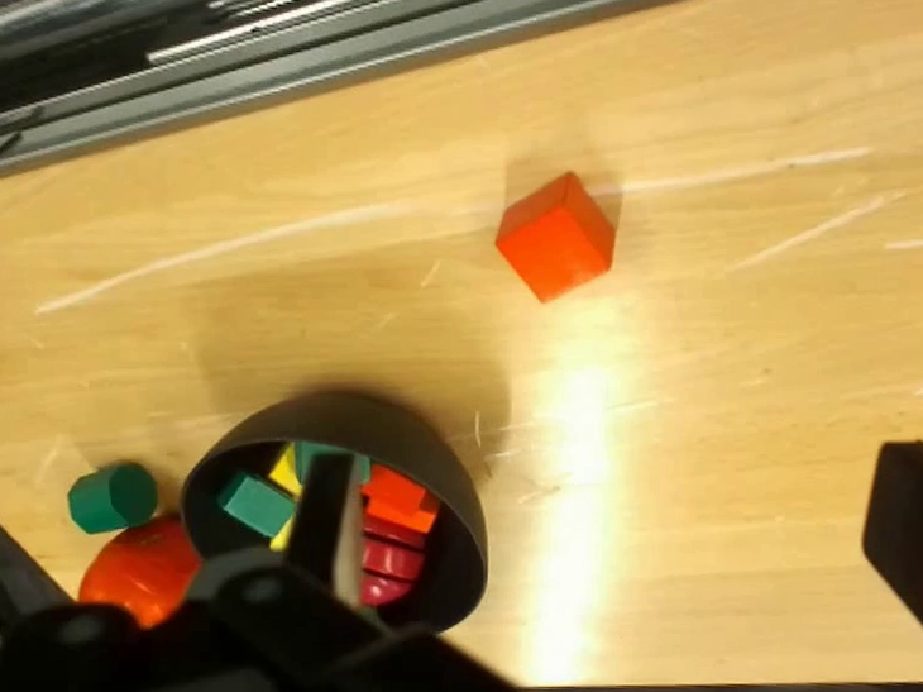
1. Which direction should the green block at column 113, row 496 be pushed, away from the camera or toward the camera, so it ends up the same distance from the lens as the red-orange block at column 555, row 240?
toward the camera
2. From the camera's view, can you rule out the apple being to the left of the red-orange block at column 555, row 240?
no
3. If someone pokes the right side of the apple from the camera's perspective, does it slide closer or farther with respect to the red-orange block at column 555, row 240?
farther
